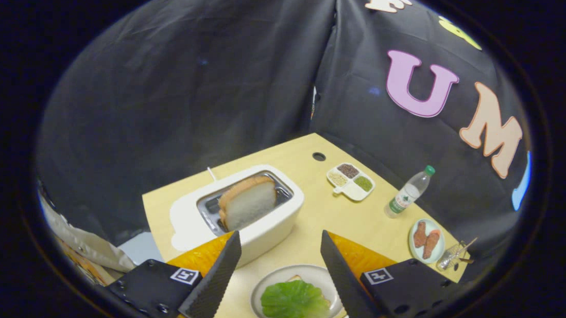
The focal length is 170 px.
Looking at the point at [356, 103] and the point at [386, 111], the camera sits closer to the point at [386, 111].
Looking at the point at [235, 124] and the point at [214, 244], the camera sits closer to the point at [214, 244].
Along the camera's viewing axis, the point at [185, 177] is 71.2 centimeters out.
